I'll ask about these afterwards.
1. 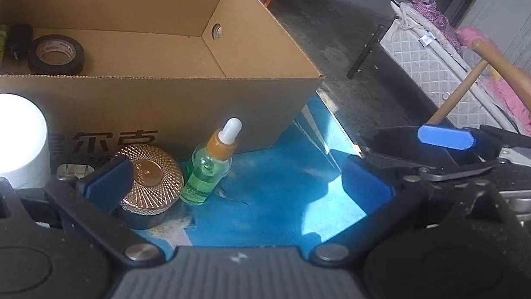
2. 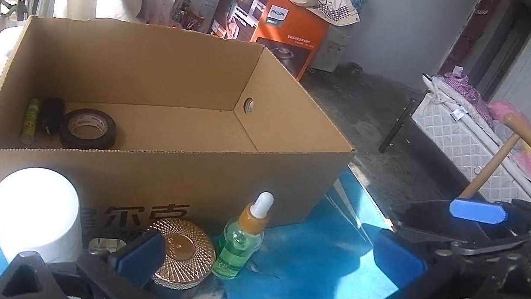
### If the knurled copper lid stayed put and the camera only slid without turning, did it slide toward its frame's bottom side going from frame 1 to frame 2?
no

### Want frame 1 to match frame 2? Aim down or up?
up

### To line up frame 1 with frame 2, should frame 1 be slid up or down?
down

